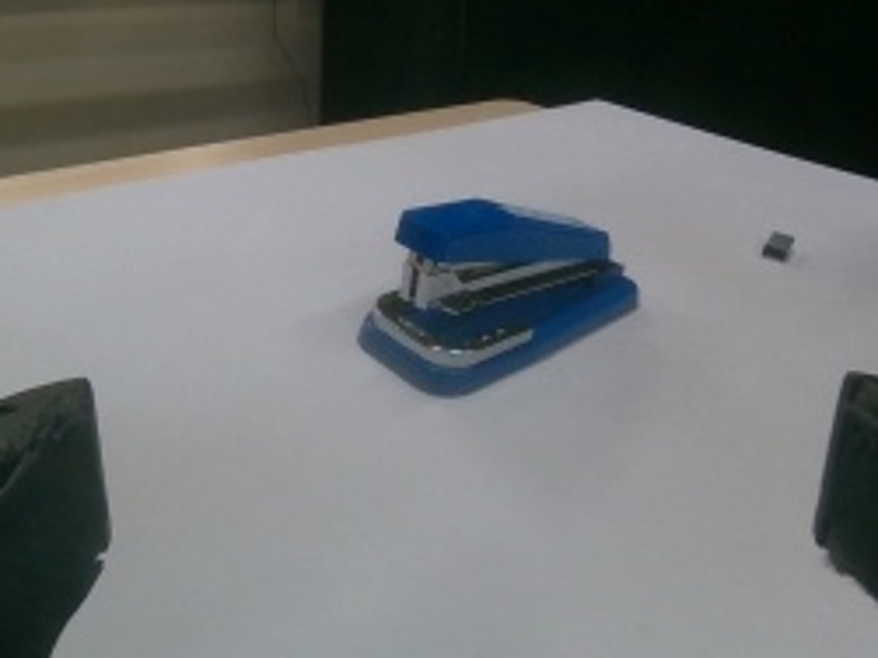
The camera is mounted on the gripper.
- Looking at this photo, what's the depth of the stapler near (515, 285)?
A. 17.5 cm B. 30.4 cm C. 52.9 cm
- B. 30.4 cm
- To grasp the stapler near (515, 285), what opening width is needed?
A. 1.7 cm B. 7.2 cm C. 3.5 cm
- B. 7.2 cm
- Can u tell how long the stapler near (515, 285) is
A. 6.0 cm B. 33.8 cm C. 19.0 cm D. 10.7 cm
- D. 10.7 cm
